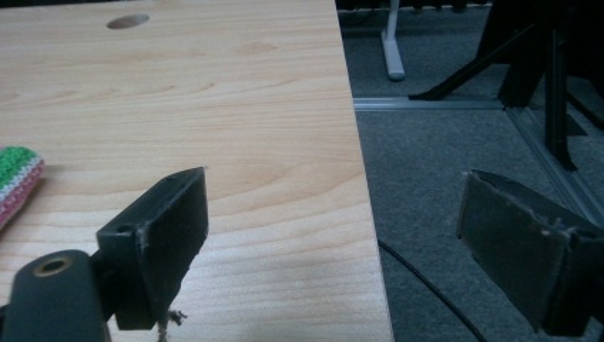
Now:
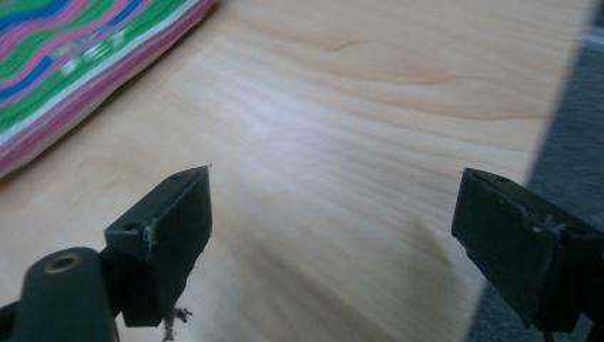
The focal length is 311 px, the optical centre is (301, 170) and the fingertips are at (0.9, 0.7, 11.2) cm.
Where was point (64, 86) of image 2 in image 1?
out of view
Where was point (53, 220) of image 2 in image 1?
out of view
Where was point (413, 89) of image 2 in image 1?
[263, 189]
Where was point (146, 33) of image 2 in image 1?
out of view
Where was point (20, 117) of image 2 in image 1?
out of view
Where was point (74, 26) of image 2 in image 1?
out of view
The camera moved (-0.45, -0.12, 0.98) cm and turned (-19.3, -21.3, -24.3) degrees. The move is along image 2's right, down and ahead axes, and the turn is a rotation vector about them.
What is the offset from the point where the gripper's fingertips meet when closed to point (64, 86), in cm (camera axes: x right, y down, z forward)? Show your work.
Same point in image 1: out of view, so can't triangulate
Depth by eye ≈ 14.4 cm
Right of the camera ≈ -11.1 cm
Down from the camera ≈ -4.0 cm
From the fingertips = (right, down, depth) − fingertips = (-11.1, -4.0, 14.4) − (0.9, 0.7, 11.2) = (-12.0, -4.7, 3.2) cm
Between the fingers? no
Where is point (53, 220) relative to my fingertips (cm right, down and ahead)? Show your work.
Same point in image 1: out of view, so can't triangulate
Depth by eye ≈ 13.2 cm
Right of the camera ≈ -10.7 cm
Down from the camera ≈ 2.1 cm
From the fingertips = (right, down, depth) − fingertips = (-10.7, 2.1, 13.2) − (0.9, 0.7, 11.2) = (-11.6, 1.4, 2.0) cm
Between the fingers? no
